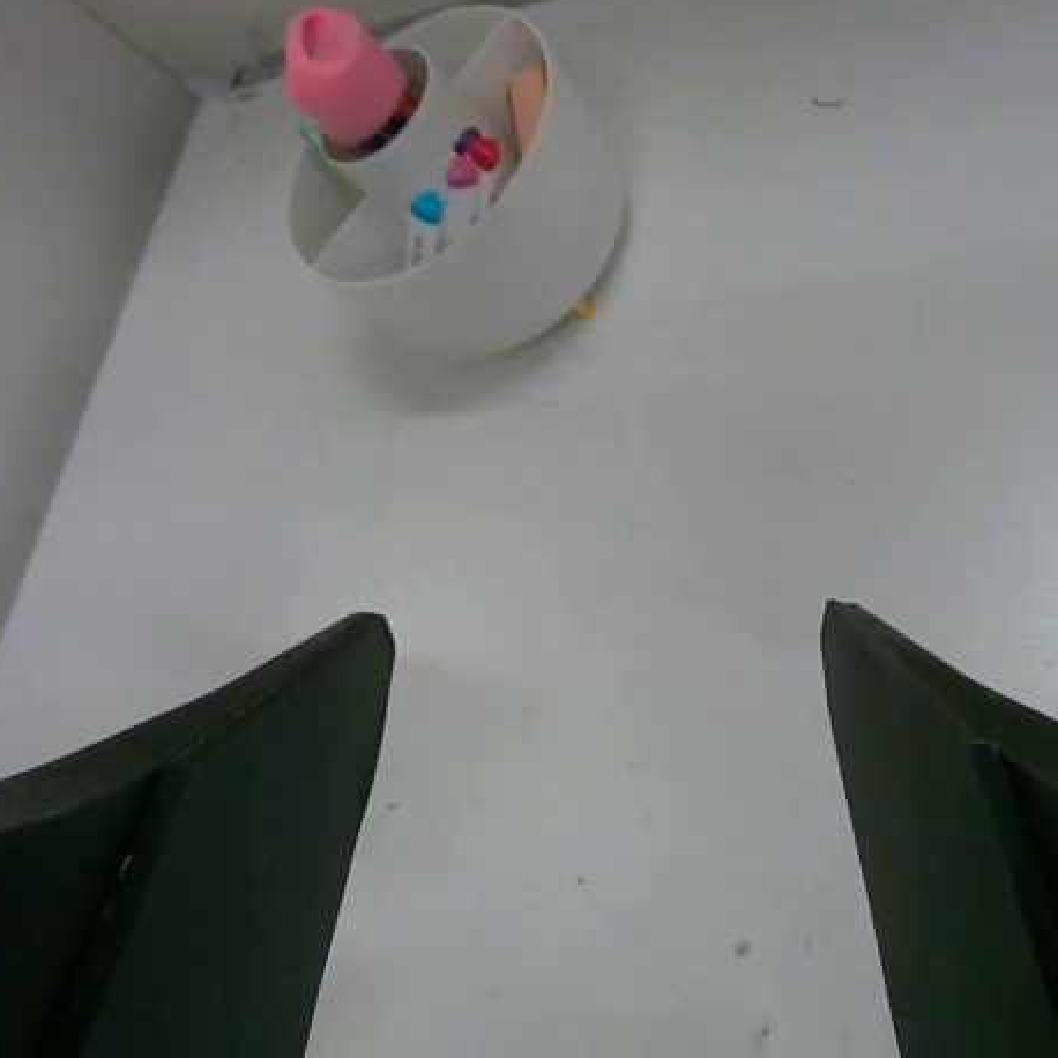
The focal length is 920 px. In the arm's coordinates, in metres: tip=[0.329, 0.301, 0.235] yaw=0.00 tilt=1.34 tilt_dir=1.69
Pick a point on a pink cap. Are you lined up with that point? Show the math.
Pink cap: at (343, 77)
Where the gripper would land if lowered straight down: (895, 789)
Gap right in the image ~ -0.146 m
Gap up in the image ~ 0.260 m
Image right, in the arm's axes = (cos(yaw), sin(yaw)) = (cos(0.00), sin(0.00)) = (1.000, 0.000)
Image up, in the arm's axes = (-sin(yaw), cos(yaw)) = (0.000, 1.000)
Move = gap right * image right + gap up * image up = -0.146 * (1.000, 0.000) + 0.260 * (0.000, 1.000) = (-0.146, 0.260) m
Target = tip + move = (0.329, 0.301) + (-0.146, 0.260) = (0.183, 0.561) m
Length of the move = sqrt((-0.146)**2 + 0.260**2) = 0.298 m
Lined up (within 0.02 m)? 0.298 >= 0.02, so no
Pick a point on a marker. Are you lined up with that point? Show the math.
Marker: at (426, 220)
Where the gripper would land if lowered straight down: (895, 789)
Gap right in the image ~ -0.127 m
Gap up in the image ~ 0.208 m
Image right, in the arm's axes = (cos(yaw), sin(yaw)) = (cos(0.00), sin(0.00)) = (1.000, 0.000)
Image up, in the arm's axes = (-sin(yaw), cos(yaw)) = (0.000, 1.000)
Move = gap right * image right + gap up * image up = -0.127 * (1.000, 0.000) + 0.208 * (0.000, 1.000) = (-0.127, 0.208) m
Target = tip + move = (0.329, 0.301) + (-0.127, 0.208) = (0.202, 0.509) m
Length of the move = sqrt((-0.127)**2 + 0.208**2) = 0.244 m
Lined up (within 0.02 m)? 0.244 >= 0.02, so no
